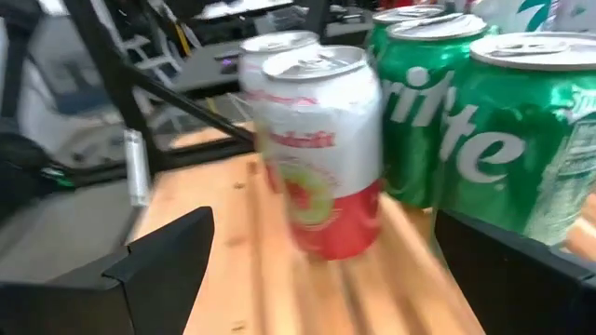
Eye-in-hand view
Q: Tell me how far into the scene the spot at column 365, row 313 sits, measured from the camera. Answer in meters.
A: Approximately 0.169 m.
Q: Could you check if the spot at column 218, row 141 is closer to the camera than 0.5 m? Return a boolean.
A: False
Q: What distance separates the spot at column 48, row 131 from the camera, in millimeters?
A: It's 2930 mm away.
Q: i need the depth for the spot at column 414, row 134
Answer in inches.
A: Somewhere near 7.5 in.
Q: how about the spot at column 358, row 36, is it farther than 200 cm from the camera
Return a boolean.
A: False
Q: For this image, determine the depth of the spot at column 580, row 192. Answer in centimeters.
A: Maybe 12.7 cm.
